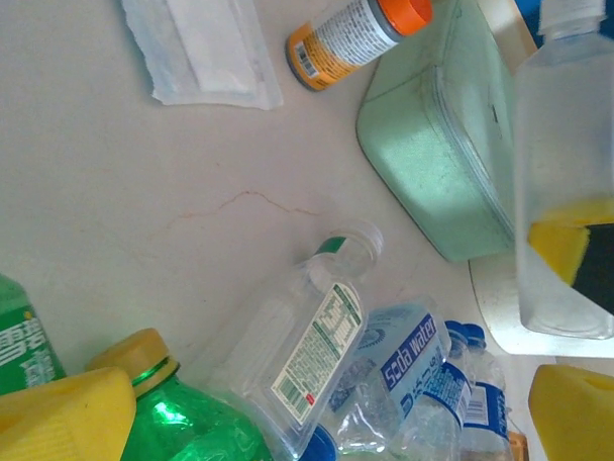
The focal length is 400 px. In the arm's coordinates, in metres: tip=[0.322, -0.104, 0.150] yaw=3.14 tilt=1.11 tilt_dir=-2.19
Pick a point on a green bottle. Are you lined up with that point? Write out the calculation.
Green bottle: at (189, 437)
Going straight down, the gripper lands at: (147, 390)
Offset right in the picture ≈ 0.016 m
Offset up in the picture ≈ -0.017 m
Picture right, in the arm's axes = (cos(yaw), sin(yaw)) = (cos(3.14), sin(3.14)) = (-1.000, 0.002)
Picture up, in the arm's axes = (-sin(yaw), cos(yaw)) = (-0.002, -1.000)
Move = offset right × picture right + offset up × picture up = 0.016 × (-1.000, 0.002) + (-0.017) × (-0.002, -1.000) = (-0.016, 0.017) m
New position = tip + move = (0.322, -0.104) + (-0.016, 0.017) = (0.306, -0.087) m
Distance to move = √((-0.016)² + 0.017²) = 0.023 m
Lined up (within 0.02 m)? 0.023 ≥ 0.02, so no
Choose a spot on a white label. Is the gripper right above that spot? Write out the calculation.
White label: at (310, 366)
Going straight down, the gripper lands at: (147, 390)
Offset right in the picture ≈ 0.070 m
Offset up in the picture ≈ 0.011 m
Picture right, in the arm's axes = (cos(yaw), sin(yaw)) = (cos(3.14), sin(3.14)) = (-1.000, 0.002)
Picture up, in the arm's axes = (-sin(yaw), cos(yaw)) = (-0.002, -1.000)
Move = offset right × picture right + offset up × picture up = 0.070 × (-1.000, 0.002) + 0.011 × (-0.002, -1.000) = (-0.070, -0.011) m
New position = tip + move = (0.322, -0.104) + (-0.070, -0.011) = (0.252, -0.115) m
Distance to move = √((-0.070)² + (-0.011)²) = 0.071 m
Lined up (within 0.02 m)? 0.071 ≥ 0.02, so no
